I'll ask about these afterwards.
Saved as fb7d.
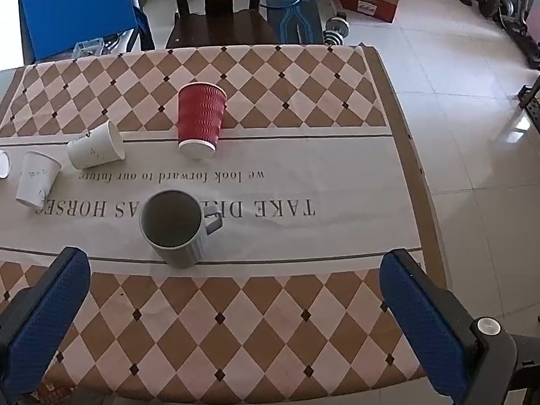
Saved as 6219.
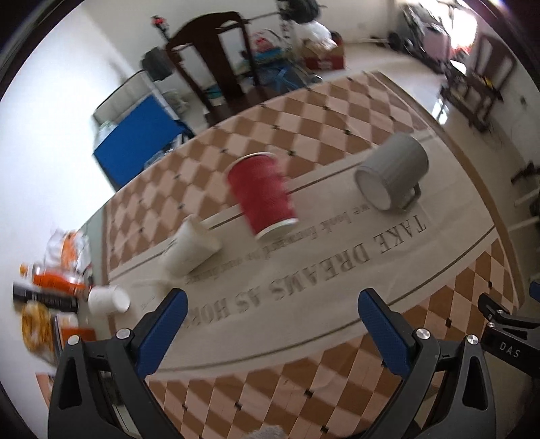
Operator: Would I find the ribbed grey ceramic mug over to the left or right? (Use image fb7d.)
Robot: left
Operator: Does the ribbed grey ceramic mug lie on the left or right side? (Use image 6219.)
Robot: right
